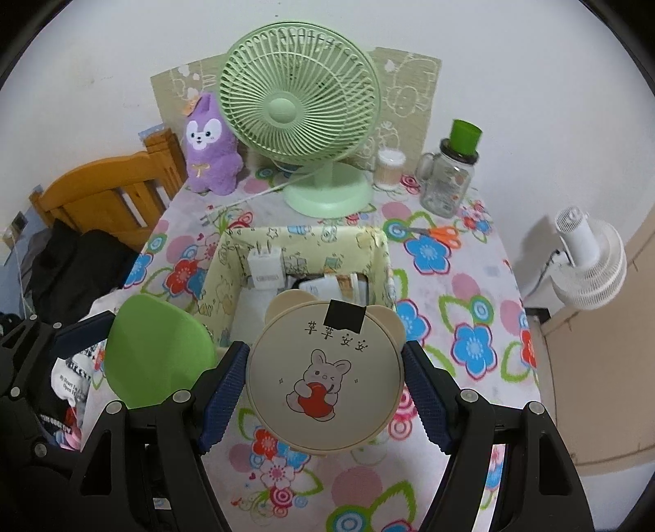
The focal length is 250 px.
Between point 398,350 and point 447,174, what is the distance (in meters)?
0.38

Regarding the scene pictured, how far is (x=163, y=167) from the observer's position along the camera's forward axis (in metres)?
0.47

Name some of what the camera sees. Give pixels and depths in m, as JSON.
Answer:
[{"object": "purple plush", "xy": [211, 147], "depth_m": 0.397}, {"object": "green desk fan", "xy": [300, 102], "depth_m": 0.227}, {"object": "flowered tablecloth", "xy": [463, 287], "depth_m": 0.354}]

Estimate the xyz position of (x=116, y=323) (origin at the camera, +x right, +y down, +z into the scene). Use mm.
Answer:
(-139, 29, 122)

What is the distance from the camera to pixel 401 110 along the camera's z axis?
1.311 ft

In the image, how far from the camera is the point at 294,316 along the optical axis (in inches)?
4.61

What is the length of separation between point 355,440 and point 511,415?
6.8 centimetres

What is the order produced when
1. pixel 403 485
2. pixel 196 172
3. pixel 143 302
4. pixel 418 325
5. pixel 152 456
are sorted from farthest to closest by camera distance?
pixel 196 172 > pixel 418 325 > pixel 403 485 > pixel 143 302 > pixel 152 456

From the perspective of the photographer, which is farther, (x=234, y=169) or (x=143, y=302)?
(x=234, y=169)

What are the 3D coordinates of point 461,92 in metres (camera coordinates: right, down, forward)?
(0.266, -0.368, 0.337)

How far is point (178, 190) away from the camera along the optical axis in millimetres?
535

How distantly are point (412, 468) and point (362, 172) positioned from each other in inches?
20.11

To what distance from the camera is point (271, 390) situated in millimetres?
105

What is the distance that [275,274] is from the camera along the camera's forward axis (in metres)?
0.30

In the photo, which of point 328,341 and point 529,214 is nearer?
point 328,341

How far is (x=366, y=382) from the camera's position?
0.347ft

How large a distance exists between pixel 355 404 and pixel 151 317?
12.2 centimetres

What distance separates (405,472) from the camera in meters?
0.22
